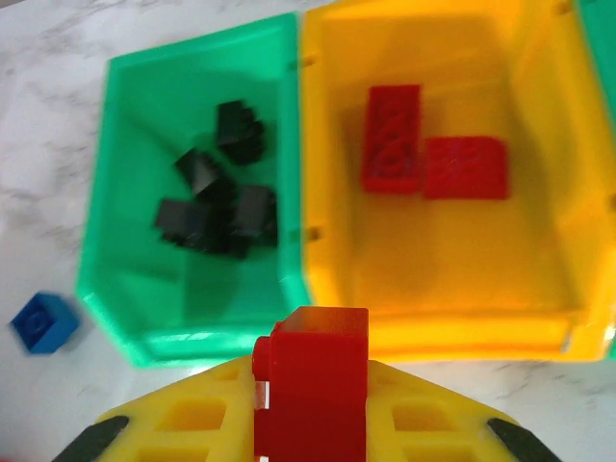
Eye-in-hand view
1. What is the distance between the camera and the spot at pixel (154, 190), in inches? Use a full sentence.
From where the picture was taken, the spot at pixel (154, 190) is about 9.5 in away.
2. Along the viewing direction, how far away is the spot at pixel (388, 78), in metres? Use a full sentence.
From the viewpoint of this photo, the spot at pixel (388, 78) is 0.233 m away.
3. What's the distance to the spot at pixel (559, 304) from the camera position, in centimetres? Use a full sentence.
The spot at pixel (559, 304) has a depth from the camera of 16.5 cm.
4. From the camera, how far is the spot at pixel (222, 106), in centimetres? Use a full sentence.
Along the camera's viewing axis, the spot at pixel (222, 106) is 24.9 cm out.
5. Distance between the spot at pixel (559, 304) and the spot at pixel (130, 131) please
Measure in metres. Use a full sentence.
The distance of the spot at pixel (559, 304) from the spot at pixel (130, 131) is about 0.243 m.
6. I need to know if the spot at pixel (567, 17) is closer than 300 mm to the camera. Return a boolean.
true
